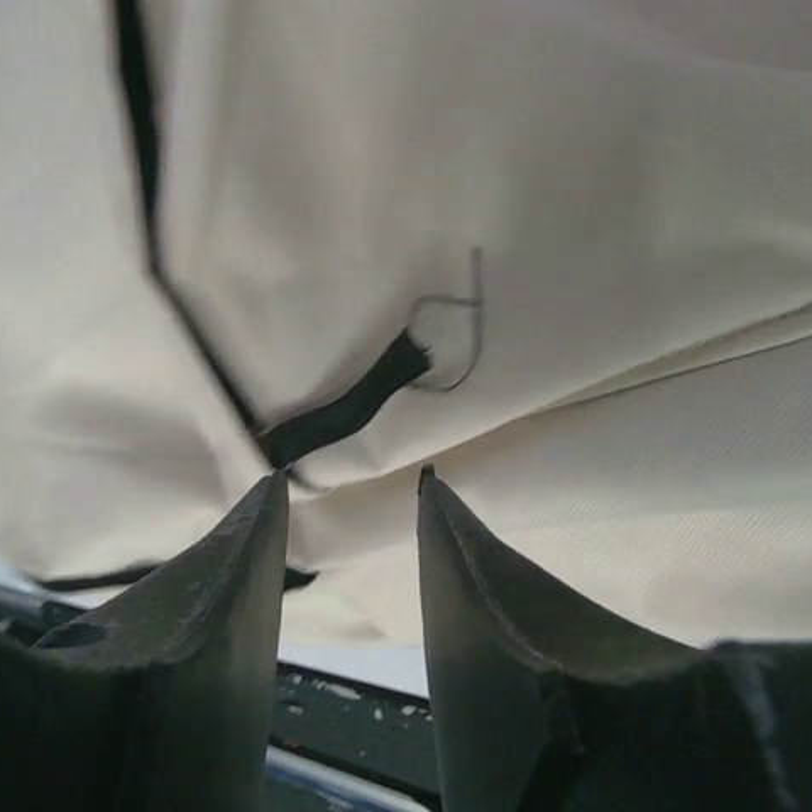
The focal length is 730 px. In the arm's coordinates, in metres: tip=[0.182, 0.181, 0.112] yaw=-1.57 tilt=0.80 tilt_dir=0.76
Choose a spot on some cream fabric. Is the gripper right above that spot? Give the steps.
Cream fabric: at (729, 173)
Going straight down, the gripper lands at: (440, 433)
Gap right in the image ≈ 0.054 m
Gap up in the image ≈ 0.062 m
Image right, in the arm's axes = (cos(yaw), sin(yaw)) = (cos(-1.57), sin(-1.57)) = (0.001, -1.000)
Image up, in the arm's axes = (-sin(yaw), cos(yaw)) = (1.000, 0.001)
Move = gap right × image right + gap up × image up = 0.054 × (0.001, -1.000) + 0.062 × (1.000, 0.001) = (0.062, -0.054) m
Goal = tip + move = (0.182, 0.181) + (0.062, -0.054) = (0.244, 0.127) m
Distance to move = √(0.062² + (-0.054)²) = 0.082 m
Lined up (within 0.02 m)? 0.082 ≥ 0.02, so no
